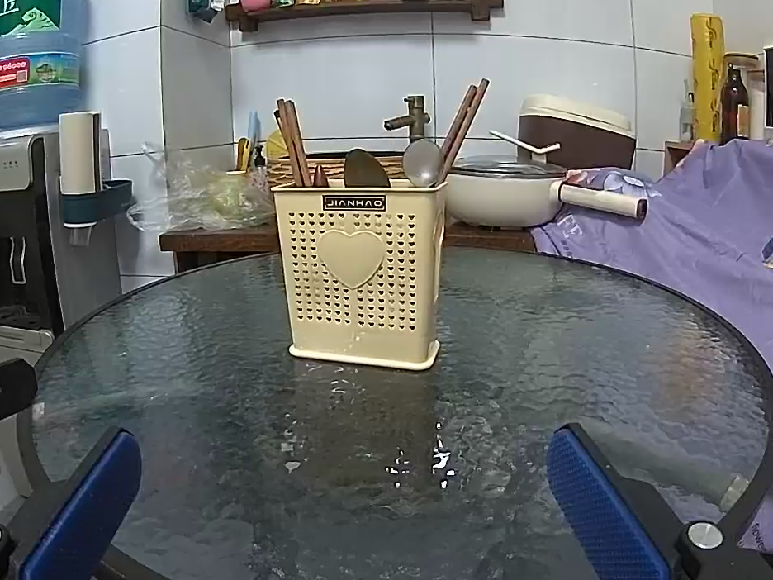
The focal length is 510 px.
For moving the metal spoon at x=422, y=159 to the cream perforated utensil holder at x=362, y=253, state the direction in the image: up or down.
Answer: down
Does the cream perforated utensil holder at x=362, y=253 have a width below 8 cm?
Answer: no
